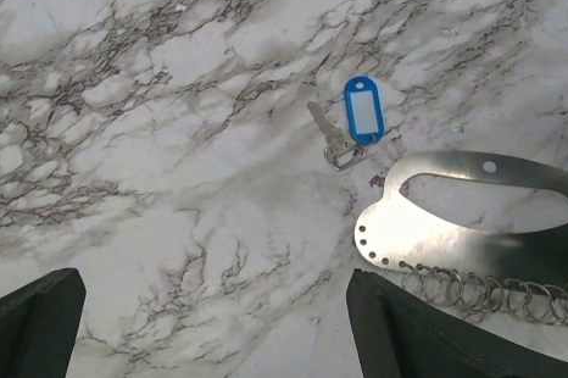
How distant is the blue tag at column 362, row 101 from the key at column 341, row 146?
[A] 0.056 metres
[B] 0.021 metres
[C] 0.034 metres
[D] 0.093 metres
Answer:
[C] 0.034 metres
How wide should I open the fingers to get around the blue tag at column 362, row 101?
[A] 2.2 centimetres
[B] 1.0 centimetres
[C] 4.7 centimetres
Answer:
[A] 2.2 centimetres
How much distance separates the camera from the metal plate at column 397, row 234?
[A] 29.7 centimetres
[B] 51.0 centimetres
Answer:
[A] 29.7 centimetres
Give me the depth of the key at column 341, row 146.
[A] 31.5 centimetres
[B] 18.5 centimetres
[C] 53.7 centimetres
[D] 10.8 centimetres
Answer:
[A] 31.5 centimetres
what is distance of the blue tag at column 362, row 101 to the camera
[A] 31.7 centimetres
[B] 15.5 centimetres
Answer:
[A] 31.7 centimetres
